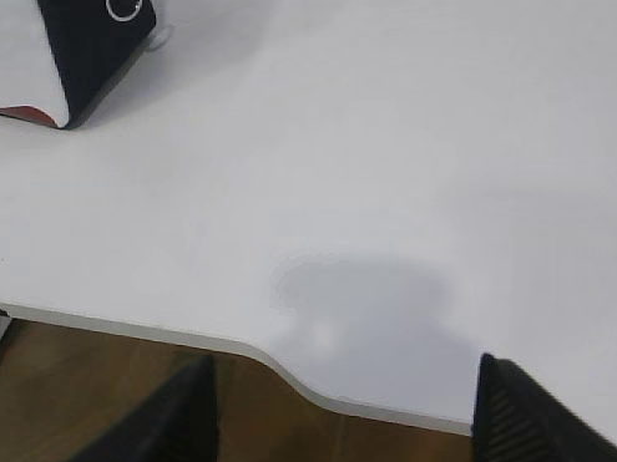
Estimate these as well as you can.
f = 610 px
To center the bag at (62, 47) on the gripper's axis, what sideways and vertical motion is required?
Left by 17.6 centimeters / up by 4.1 centimeters.
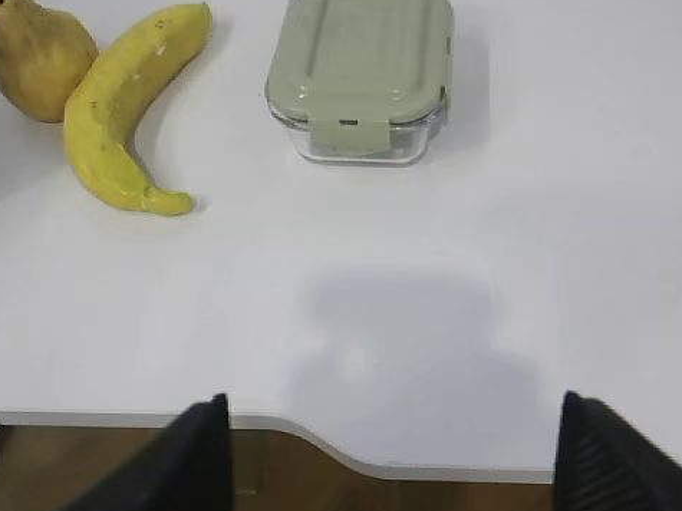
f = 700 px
To center the lunch box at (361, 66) on the gripper's axis, what sideways and vertical motion is required?
Left by 1.2 centimeters / up by 2.7 centimeters.
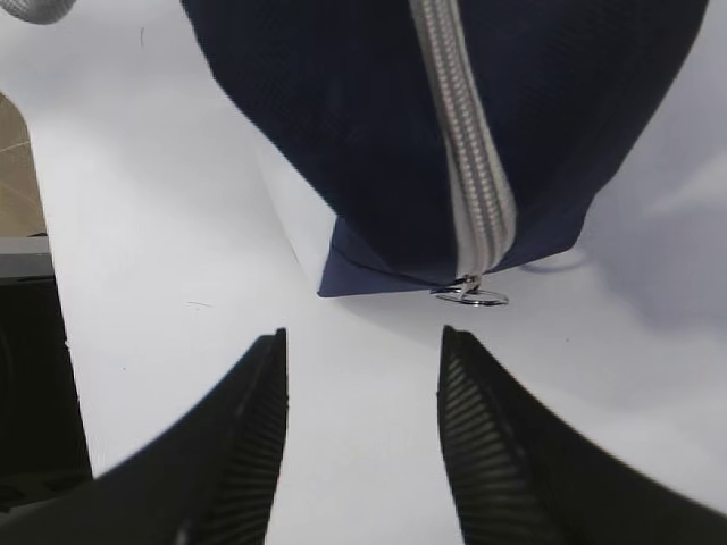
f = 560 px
To center the bag at (453, 112) on the gripper's axis, what sideways and vertical motion is required?
Right by 2.1 centimeters / up by 5.1 centimeters.
